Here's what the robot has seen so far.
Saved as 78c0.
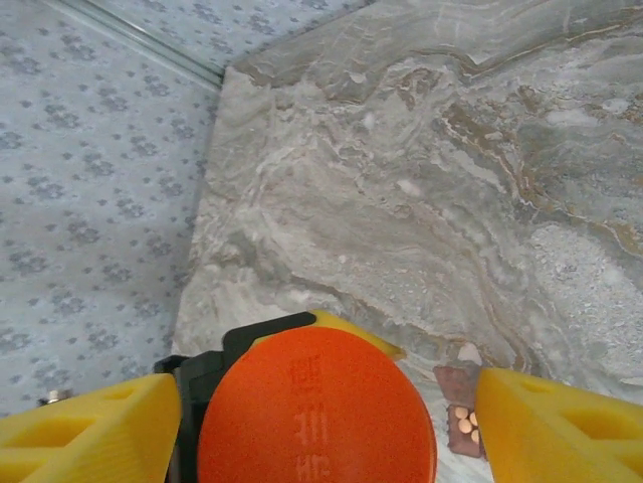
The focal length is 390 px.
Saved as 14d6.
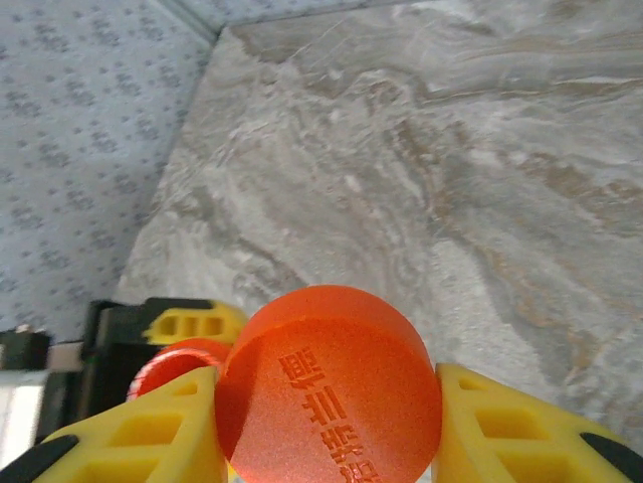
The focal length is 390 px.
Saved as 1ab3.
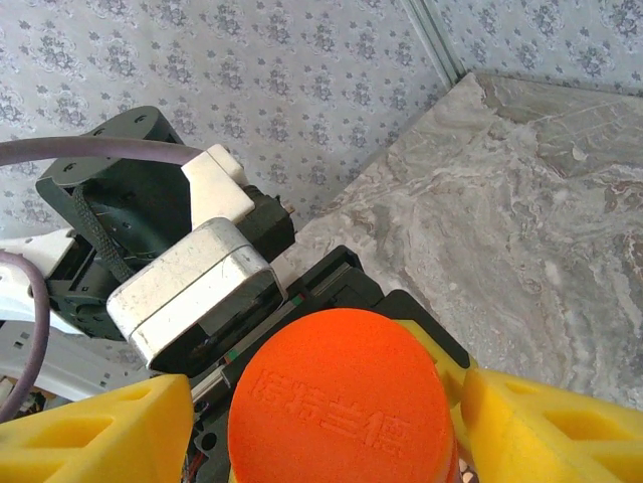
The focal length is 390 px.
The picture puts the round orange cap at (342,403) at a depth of three inches.
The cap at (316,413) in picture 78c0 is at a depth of three inches.
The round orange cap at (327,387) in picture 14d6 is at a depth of three inches.
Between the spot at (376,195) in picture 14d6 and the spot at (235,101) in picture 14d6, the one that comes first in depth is the spot at (376,195) in picture 14d6.
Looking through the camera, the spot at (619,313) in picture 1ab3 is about fifteen inches away.
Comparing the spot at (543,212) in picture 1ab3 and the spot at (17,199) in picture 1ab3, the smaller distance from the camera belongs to the spot at (543,212) in picture 1ab3.
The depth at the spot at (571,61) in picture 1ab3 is twenty-two inches.
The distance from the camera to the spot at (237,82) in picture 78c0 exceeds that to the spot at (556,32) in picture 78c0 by fourteen inches.
